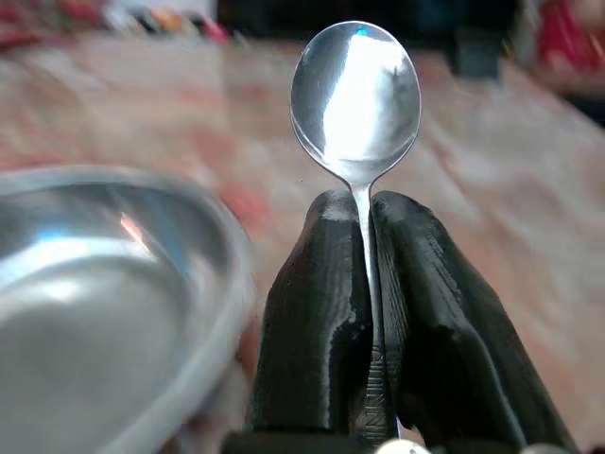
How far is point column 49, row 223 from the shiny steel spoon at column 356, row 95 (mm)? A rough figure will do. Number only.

166

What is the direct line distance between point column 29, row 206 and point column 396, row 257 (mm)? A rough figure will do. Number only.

191

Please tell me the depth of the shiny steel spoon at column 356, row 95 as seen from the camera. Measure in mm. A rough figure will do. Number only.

112

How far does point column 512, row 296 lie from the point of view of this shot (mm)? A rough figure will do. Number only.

209

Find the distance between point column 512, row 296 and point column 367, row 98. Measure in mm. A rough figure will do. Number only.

158

